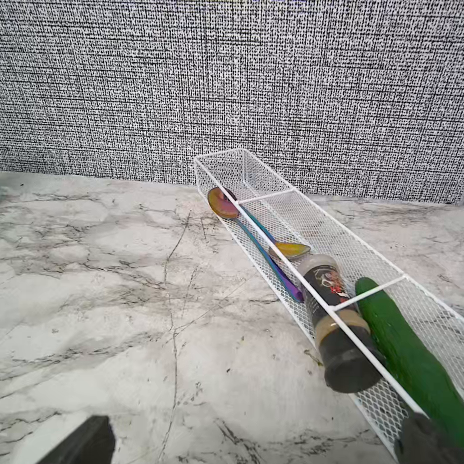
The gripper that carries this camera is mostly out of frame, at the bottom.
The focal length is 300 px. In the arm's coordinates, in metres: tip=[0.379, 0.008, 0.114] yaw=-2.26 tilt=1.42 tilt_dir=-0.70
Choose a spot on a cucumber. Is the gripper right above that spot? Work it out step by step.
Cucumber: pixel (410, 351)
Spot straight below the gripper: below the image
Error right in the image ≈ 0.106 m
Error up in the image ≈ 0.089 m
Image right, in the arm's axes = (cos(yaw), sin(yaw)) = (cos(-2.26), sin(-2.26)) = (-0.636, -0.772)
Image up, in the arm's axes = (-sin(yaw), cos(yaw)) = (0.772, -0.636)
Move = error right × image right + error up × image up = 0.106 × (-0.636, -0.772) + 0.089 × (0.772, -0.636) = (0.001, -0.138) m
Target = tip + move = (0.379, 0.008) + (0.001, -0.138) = (0.380, -0.130) m
Distance to move = √(0.001² + (-0.138)²) = 0.138 m
Lined up (within 0.02 m)? 0.138 ≥ 0.02, so no
